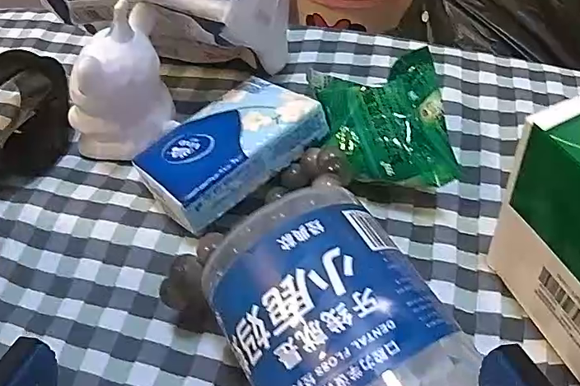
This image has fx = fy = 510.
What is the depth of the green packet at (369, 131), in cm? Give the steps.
Real size ≈ 5.0 cm
Opposite edges: (327, 142), (443, 114)
Size in pixels = sqrt((443 - 327)^2 + (142 - 114)^2) = 119 px
Depth = focal length * real size / size in pixels = 510 * 5.0 / 119 = 21.4 cm
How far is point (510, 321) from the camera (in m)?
0.177
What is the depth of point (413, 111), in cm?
20.3
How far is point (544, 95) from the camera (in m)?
0.246
